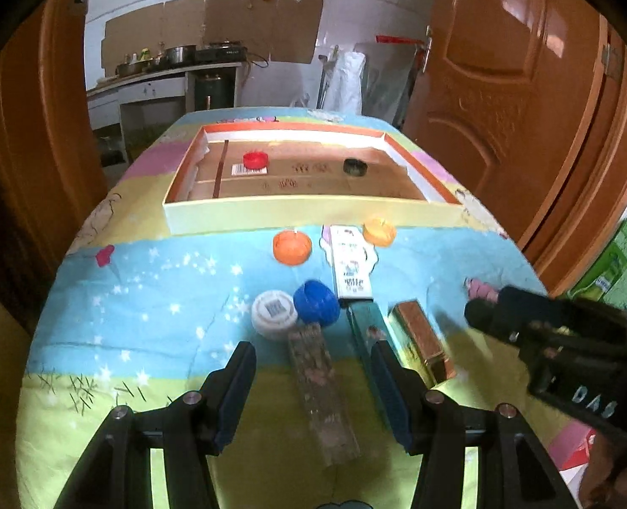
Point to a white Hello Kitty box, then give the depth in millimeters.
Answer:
(350, 262), 193 millimeters

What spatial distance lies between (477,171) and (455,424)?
793mm

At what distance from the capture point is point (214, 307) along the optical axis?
160mm

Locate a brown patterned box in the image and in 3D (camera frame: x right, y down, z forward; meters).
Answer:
(320, 389), at (0.003, 0.066, 0.115)

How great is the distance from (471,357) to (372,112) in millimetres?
1725

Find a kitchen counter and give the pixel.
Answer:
(157,74)

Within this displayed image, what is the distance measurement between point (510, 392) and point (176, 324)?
24.4 cm

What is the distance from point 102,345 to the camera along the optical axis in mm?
121

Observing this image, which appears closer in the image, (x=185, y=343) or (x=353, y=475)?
(x=353, y=475)

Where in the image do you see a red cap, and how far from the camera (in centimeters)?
(256, 159), 29.1 centimeters

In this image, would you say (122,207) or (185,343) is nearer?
(185,343)

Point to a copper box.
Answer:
[420,343]

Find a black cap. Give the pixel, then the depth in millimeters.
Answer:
(354, 167), 306 millimeters

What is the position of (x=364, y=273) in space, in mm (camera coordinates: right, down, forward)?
(37, 14, 185)

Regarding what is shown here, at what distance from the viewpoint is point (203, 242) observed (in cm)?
20.2

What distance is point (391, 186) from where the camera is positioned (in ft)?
1.024

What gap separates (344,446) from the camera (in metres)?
0.096

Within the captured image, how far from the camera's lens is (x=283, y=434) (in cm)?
11.0

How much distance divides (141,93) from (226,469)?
1871mm

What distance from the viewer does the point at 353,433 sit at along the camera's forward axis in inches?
3.97

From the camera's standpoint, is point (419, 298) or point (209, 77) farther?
point (209, 77)

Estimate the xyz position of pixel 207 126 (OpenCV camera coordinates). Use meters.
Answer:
(-0.158, -0.196, 0.337)

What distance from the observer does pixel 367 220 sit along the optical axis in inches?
9.33
